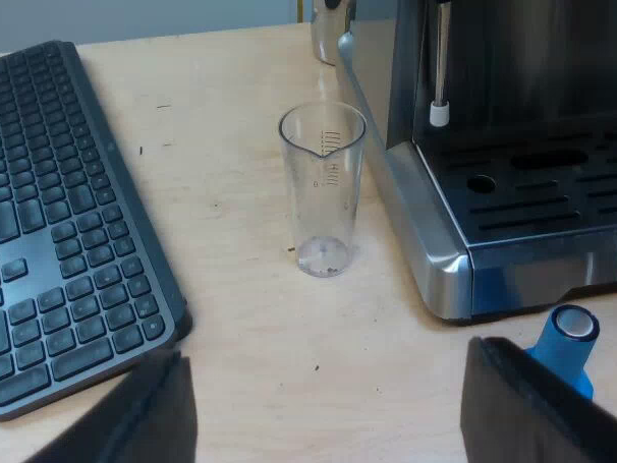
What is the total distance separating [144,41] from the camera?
2.270 feet

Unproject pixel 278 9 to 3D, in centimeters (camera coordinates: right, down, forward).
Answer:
(-4.3, -32.2, 91.2)

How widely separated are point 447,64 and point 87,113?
1.061ft

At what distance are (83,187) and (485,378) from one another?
1.432ft

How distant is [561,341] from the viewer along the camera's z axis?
0.281m

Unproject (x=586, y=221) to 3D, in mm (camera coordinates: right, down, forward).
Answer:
(174, -6, 389)

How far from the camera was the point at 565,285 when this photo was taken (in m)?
0.387

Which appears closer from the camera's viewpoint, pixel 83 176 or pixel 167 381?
pixel 167 381

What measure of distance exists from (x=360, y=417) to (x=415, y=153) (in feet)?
0.631

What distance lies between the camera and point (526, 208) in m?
0.399

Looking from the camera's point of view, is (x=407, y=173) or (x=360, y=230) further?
(x=360, y=230)

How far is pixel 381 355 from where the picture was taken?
38.7cm

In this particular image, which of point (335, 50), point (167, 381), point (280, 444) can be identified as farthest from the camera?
point (335, 50)

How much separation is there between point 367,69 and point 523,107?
0.122 metres

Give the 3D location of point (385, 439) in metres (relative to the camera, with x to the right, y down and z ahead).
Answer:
(0.044, 0.118, 0.347)

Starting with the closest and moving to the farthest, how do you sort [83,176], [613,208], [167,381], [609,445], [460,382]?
[609,445] < [167,381] < [460,382] < [613,208] < [83,176]

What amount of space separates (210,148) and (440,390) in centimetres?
29.7

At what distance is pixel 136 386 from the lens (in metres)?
0.097

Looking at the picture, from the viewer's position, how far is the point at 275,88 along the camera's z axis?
2.023 ft

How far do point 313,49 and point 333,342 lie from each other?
37.3cm

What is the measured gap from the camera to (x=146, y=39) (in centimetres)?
69.4

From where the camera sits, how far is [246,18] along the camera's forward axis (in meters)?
0.915

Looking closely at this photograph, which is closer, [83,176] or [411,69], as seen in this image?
[411,69]
